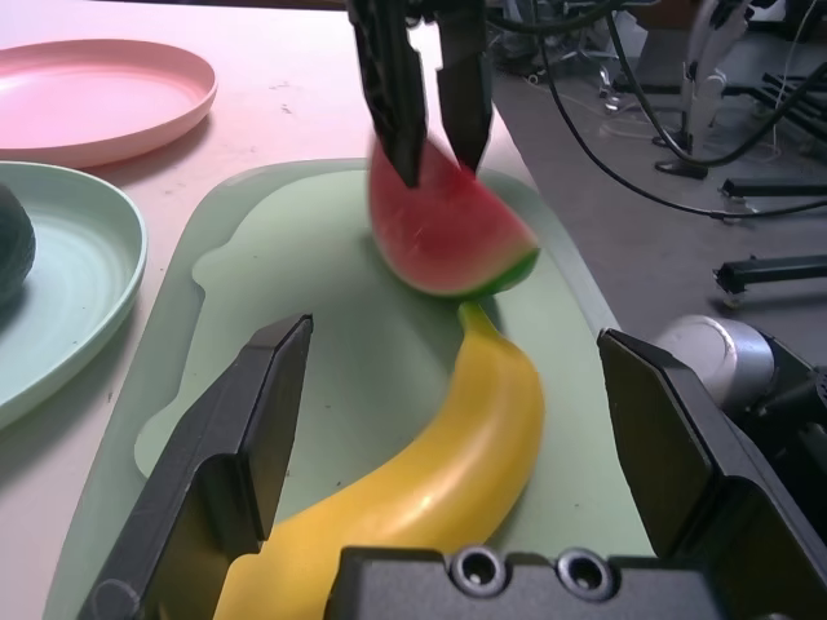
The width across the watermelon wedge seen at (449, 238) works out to six centimetres.
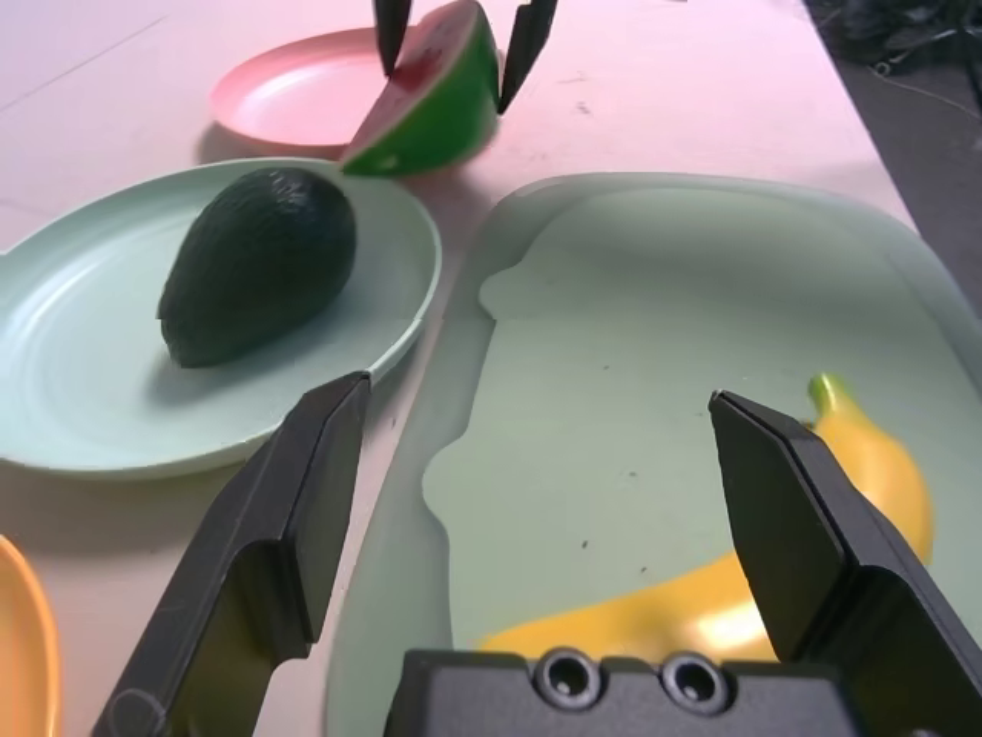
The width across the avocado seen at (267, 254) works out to five centimetres.
